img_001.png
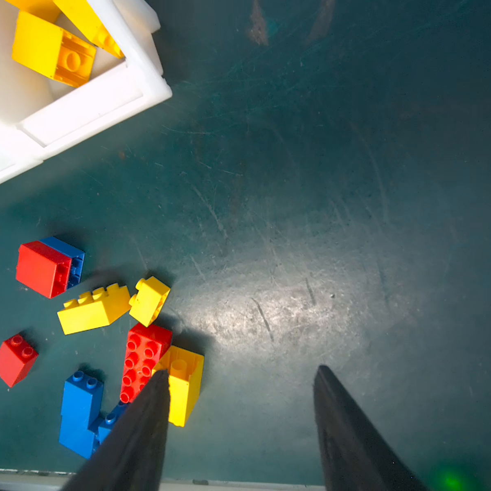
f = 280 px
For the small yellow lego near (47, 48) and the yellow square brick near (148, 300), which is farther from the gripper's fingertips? the small yellow lego
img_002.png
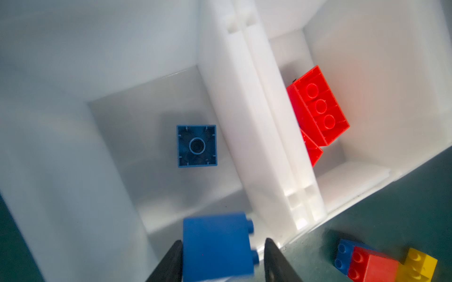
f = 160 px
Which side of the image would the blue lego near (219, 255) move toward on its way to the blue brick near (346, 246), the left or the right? right
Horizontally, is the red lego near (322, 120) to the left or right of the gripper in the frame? right
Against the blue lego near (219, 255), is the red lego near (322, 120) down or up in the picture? up
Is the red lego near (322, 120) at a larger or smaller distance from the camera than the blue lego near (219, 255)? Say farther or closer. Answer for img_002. farther
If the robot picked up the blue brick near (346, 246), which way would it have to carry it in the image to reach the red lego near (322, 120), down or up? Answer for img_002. up
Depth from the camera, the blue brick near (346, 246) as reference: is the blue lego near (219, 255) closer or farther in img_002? closer
